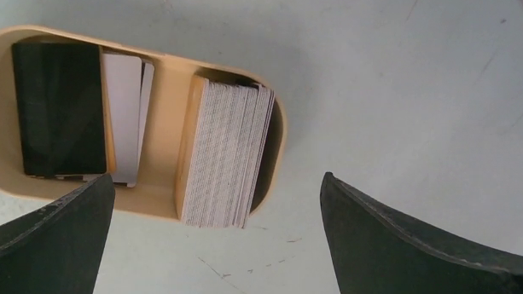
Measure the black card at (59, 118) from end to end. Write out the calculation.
Actual size ≈ 8.4 cm
Endpoints: (55, 44), (63, 175)
Size in the image = √((63 − 55)² + (175 − 44)²) = 131 px
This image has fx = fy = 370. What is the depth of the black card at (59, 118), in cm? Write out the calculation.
Depth = focal length × actual size / size in the image = 370 × 8.4 / 131 = 23.7 cm
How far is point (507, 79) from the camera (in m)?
0.28
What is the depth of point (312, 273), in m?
0.30
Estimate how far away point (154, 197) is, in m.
0.25
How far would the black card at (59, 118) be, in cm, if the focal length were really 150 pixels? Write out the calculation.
Depth = focal length × actual size / size in the image = 150 × 8.4 / 131 = 9.6 cm
